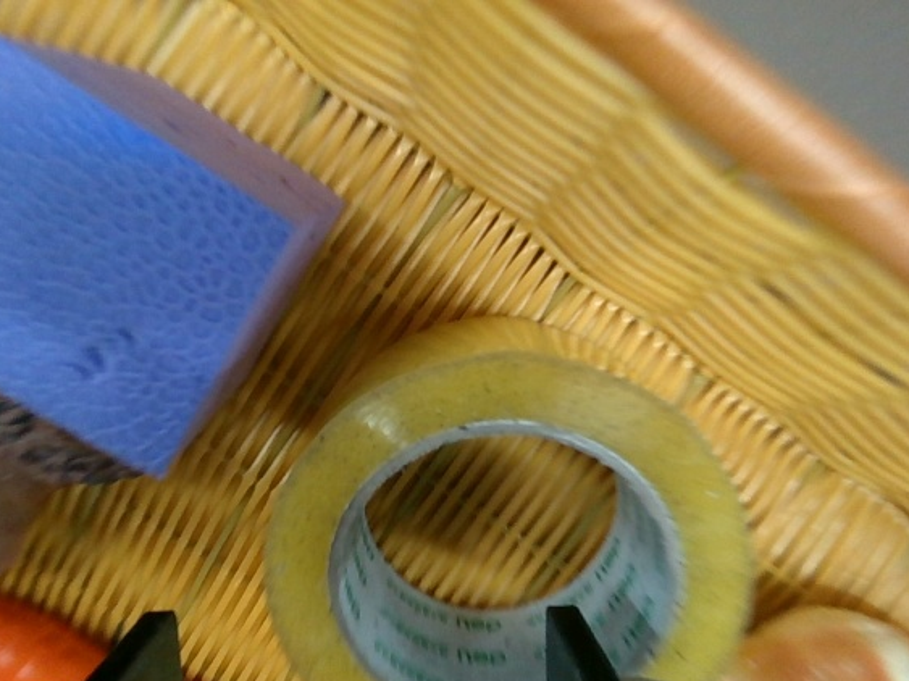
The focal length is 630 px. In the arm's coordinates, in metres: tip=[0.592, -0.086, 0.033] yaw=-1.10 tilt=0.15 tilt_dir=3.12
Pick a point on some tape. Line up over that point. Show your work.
Tape: at (506, 557)
Spot straight below the gripper: (364, 617)
Gap right in the image ≈ 0.038 m
Gap up in the image ≈ 0.005 m
Image right, in the arm's axes = (cos(yaw), sin(yaw)) = (cos(-1.10), sin(-1.10)) = (0.454, -0.891)
Image up, in the arm's axes = (-sin(yaw), cos(yaw)) = (0.891, 0.454)
Move = gap right × image right + gap up × image up = 0.038 × (0.454, -0.891) + 0.005 × (0.891, 0.454) = (0.022, -0.032) m
New position = tip + move = (0.592, -0.086) + (0.022, -0.032) = (0.614, -0.118) m
Length of the move = √(0.022² + (-0.032)²) = 0.039 m
Lined up to begin with (within 0.02 m)? 0.039 ≥ 0.02, so no
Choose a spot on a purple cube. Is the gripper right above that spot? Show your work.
Purple cube: at (96, 259)
Spot straight below the gripper: (364, 617)
Gap right in the image ≈ -0.038 m
Gap up in the image ≈ 0.095 m
Image right, in the arm's axes = (cos(yaw), sin(yaw)) = (cos(-1.10), sin(-1.10)) = (0.454, -0.891)
Image up, in the arm's axes = (-sin(yaw), cos(yaw)) = (0.891, 0.454)
Move = gap right × image right + gap up × image up = -0.038 × (0.454, -0.891) + 0.095 × (0.891, 0.454) = (0.067, 0.077) m
New position = tip + move = (0.592, -0.086) + (0.067, 0.077) = (0.659, -0.009) m
Length of the move = √(0.067² + 0.077²) = 0.102 m
Lined up (within 0.02 m)? 0.102 ≥ 0.02, so no
